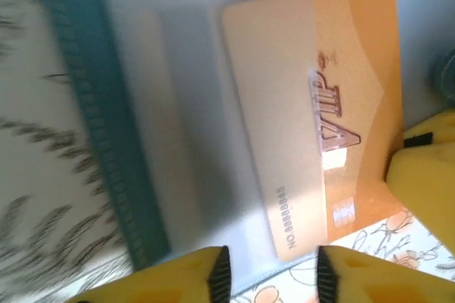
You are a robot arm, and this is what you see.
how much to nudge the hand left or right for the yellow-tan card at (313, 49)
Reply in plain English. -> The left/right gap between the gripper fingers and the yellow-tan card at (313, 49) measures 1.1cm to the right.
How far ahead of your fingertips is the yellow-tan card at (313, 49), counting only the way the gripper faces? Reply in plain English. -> Moving straight along its axis, the tool tip reaches the level of the yellow-tan card at (313, 49) after 3.3cm.
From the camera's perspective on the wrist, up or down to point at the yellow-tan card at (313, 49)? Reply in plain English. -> To point right at the yellow-tan card at (313, 49), the image-frame shift for the gripper is up.
